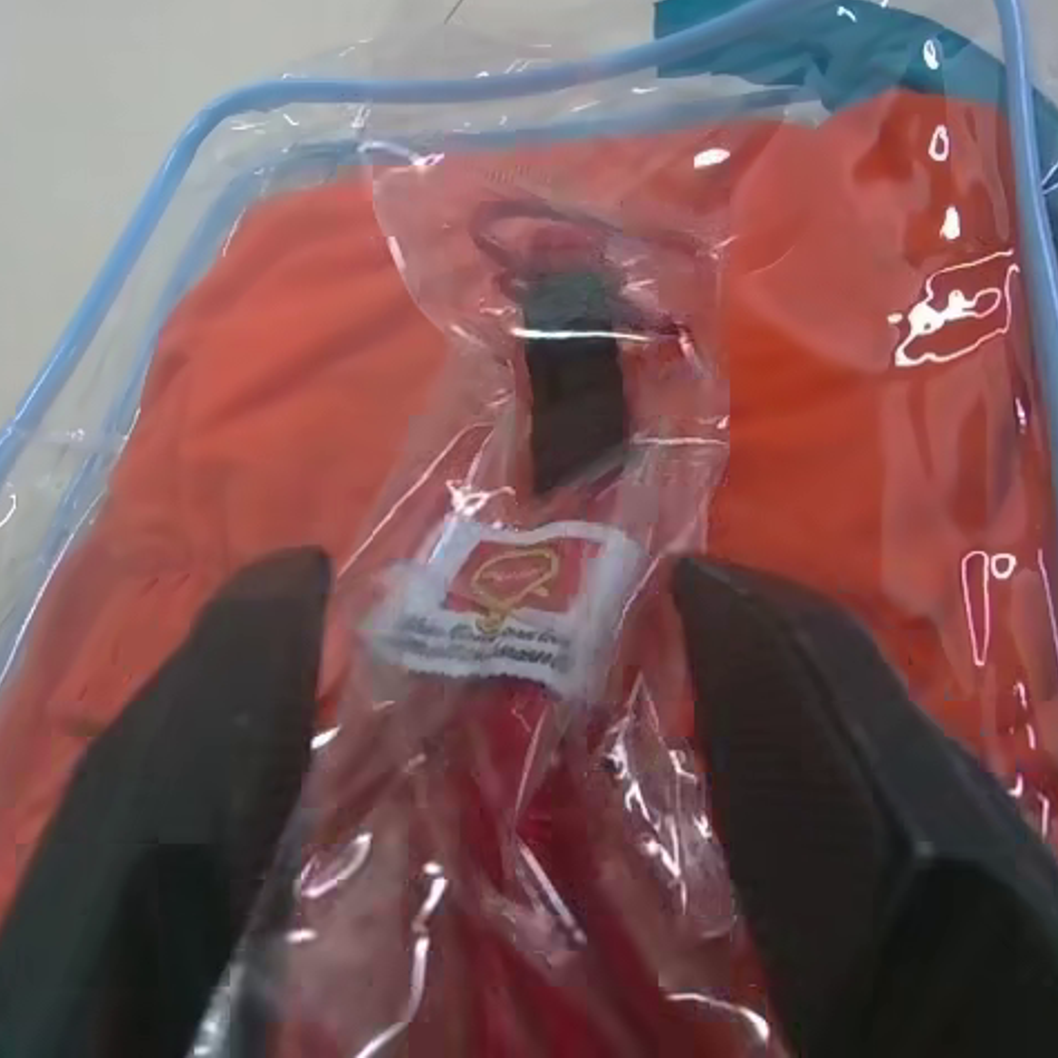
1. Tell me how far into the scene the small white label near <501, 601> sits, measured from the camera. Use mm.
Approximately 104 mm
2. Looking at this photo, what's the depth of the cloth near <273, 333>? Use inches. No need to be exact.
Approximately 6 in
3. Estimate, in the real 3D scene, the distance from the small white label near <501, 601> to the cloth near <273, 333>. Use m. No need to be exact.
Approximately 0.07 m
